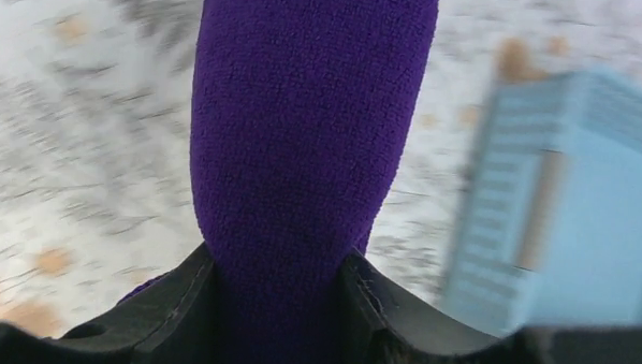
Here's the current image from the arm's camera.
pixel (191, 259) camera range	114 millimeters
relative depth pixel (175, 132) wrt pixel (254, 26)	186 millimeters
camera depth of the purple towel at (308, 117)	97 millimeters
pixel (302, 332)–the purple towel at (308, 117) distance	50 millimeters
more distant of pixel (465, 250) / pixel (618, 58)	pixel (618, 58)
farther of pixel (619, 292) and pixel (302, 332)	pixel (619, 292)
